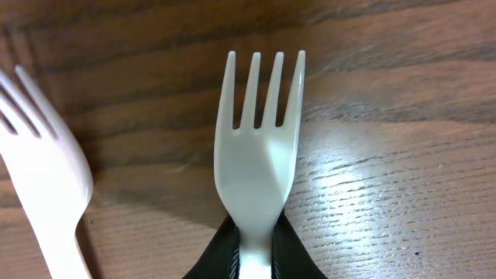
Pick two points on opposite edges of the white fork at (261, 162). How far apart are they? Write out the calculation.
Actual span: about 2.7 cm
Edge pixels: (214, 157), (295, 166)
Apparent span = sqrt((295 - 214)^2 + (166 - 157)^2) = 81 px
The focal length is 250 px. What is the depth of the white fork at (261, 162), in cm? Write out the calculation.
Depth = focal length * actual span / apparent span = 250 * 2.7 / 81 = 8.3 cm
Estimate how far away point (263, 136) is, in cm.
7.9
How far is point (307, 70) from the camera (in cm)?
7.2
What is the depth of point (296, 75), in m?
0.072
